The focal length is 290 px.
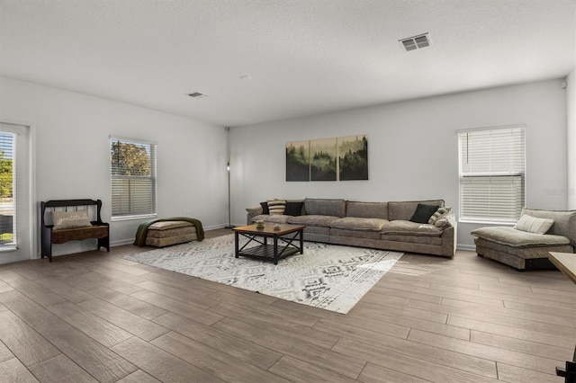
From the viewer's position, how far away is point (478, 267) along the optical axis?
4.05 m

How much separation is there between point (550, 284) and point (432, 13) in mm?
3287

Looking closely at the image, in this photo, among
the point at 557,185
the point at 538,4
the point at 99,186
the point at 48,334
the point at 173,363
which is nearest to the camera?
the point at 173,363

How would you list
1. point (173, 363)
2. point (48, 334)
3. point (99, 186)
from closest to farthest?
point (173, 363), point (48, 334), point (99, 186)

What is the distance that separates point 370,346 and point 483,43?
12.0ft

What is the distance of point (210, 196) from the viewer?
7812 millimetres

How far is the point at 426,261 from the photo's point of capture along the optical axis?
4.42m

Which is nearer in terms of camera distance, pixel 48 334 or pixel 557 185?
pixel 48 334

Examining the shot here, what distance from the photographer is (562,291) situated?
3.09 metres

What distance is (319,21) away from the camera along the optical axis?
3018mm

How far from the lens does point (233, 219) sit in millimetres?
8391

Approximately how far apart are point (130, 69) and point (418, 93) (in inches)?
192

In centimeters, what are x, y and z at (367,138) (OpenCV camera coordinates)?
(173, -114, 627)

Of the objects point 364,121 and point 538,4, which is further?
point 364,121

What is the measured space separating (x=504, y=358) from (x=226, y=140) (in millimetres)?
7672

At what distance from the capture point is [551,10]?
2809 mm

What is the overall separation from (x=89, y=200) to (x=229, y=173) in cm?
376

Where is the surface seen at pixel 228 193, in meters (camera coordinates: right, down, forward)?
(-1.74, 0.07, 8.42)

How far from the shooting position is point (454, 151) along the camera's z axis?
5402 millimetres

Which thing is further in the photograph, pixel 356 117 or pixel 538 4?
pixel 356 117

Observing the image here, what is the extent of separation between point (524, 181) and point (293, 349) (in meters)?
5.06

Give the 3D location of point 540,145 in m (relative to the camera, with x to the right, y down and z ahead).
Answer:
(4.15, -0.76, 4.76)

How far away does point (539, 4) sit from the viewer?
2717mm
